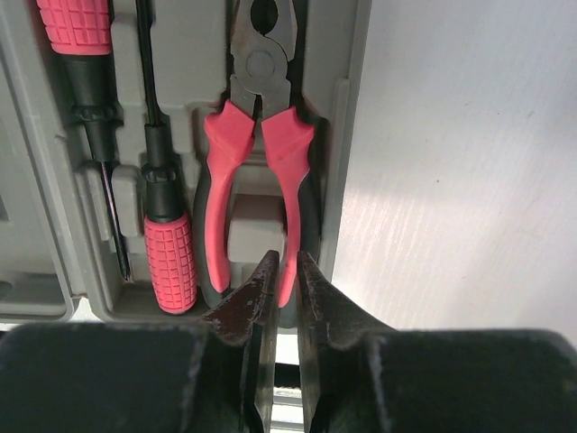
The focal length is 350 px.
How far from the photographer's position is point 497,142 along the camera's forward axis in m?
0.166

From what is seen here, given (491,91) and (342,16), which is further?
(491,91)

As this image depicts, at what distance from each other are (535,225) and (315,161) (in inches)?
5.13

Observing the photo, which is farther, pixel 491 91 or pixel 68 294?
pixel 68 294

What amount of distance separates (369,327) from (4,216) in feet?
0.622

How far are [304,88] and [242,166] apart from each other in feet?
0.151

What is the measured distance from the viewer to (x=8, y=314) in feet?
0.605

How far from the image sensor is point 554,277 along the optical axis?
0.672ft

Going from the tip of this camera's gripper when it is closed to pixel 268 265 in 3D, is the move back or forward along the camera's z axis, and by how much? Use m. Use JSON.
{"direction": "back", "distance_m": 0.028}

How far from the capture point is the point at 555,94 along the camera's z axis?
0.156m

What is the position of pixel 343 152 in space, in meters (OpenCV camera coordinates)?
(0.021, -0.026, 0.143)

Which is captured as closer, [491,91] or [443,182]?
[491,91]

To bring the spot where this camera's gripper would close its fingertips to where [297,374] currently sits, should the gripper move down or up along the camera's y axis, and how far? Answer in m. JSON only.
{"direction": "down", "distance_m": 0.093}

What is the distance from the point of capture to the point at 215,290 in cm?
17.7

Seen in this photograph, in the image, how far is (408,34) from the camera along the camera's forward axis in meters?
0.144

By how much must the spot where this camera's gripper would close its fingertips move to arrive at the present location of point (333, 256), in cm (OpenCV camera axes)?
(2.2, 0.3, 2.0)

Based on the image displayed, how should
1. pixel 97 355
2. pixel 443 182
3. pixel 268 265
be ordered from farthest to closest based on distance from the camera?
pixel 443 182 > pixel 268 265 > pixel 97 355

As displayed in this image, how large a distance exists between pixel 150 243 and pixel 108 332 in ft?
0.453

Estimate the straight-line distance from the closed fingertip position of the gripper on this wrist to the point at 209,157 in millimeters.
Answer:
52

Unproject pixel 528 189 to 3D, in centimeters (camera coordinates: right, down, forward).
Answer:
(12.1, -1.3, 17.8)

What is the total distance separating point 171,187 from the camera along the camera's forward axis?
155 millimetres

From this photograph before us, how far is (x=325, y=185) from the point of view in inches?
6.08

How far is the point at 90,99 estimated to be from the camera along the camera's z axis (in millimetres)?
136

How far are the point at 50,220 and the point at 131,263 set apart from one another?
0.042 metres

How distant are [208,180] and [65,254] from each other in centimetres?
8.3

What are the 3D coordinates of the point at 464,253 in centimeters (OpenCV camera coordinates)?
(9.7, 2.1, 19.6)

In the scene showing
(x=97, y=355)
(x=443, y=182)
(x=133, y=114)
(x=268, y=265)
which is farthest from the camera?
(x=443, y=182)
